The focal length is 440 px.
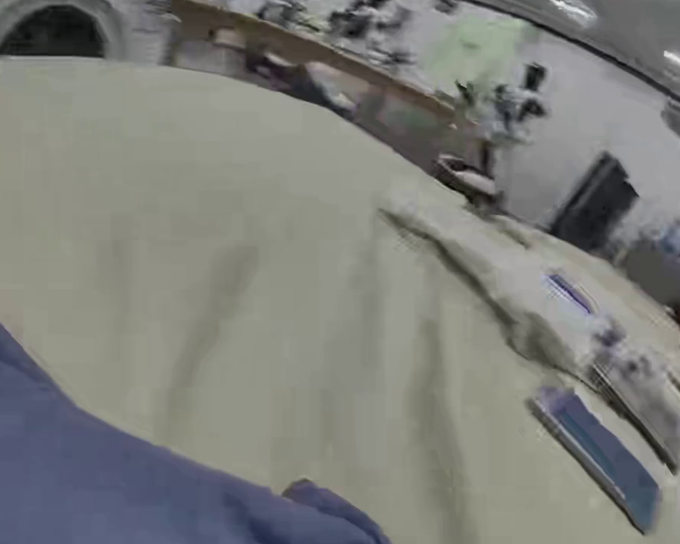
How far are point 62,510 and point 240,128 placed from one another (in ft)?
1.915

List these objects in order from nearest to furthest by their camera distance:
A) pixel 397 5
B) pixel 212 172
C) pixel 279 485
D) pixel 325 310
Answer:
1. pixel 279 485
2. pixel 325 310
3. pixel 212 172
4. pixel 397 5

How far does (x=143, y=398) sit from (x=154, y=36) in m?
1.466

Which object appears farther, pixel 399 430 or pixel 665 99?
pixel 665 99

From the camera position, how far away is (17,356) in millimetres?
162

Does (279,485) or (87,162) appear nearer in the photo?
(279,485)

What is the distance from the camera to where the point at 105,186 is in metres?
0.315

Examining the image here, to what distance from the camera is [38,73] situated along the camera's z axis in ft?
1.786

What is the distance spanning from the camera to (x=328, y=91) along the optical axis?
427.0 cm

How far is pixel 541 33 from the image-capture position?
22.893ft

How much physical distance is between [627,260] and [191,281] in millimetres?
3562

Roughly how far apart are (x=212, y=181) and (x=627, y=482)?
17.59 inches

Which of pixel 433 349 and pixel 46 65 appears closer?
pixel 433 349

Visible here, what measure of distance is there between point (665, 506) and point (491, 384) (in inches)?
8.31

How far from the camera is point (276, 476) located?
0.170 meters

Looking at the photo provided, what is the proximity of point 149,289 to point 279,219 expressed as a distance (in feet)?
0.543

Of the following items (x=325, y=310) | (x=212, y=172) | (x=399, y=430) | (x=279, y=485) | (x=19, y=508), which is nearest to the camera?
(x=19, y=508)

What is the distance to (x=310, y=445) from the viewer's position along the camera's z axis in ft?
0.632

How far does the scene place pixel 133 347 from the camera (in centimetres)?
19.8

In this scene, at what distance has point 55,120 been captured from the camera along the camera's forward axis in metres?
0.399

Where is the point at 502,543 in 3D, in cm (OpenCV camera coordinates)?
(8.5, 13.7, 18.5)

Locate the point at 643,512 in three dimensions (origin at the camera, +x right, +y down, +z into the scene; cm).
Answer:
(24.3, 17.6, 25.2)

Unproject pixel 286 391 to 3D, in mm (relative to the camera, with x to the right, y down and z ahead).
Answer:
(-28, 60, 216)
